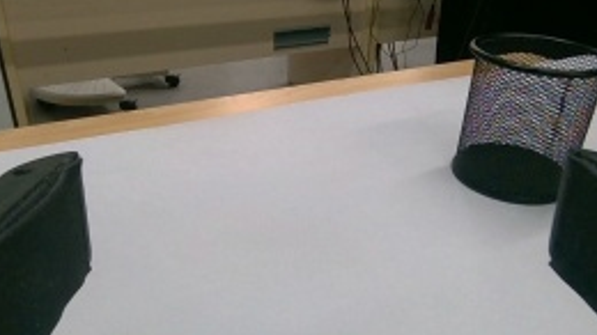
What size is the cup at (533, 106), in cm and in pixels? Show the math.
Actual size ≈ 12.4 cm
Opposite edges: (514, 202), (547, 38)
Apparent size = √((547 - 514)² + (202 - 38)²) = 167 px
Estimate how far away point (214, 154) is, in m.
0.403
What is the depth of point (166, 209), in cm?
33.2
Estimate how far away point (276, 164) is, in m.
0.391
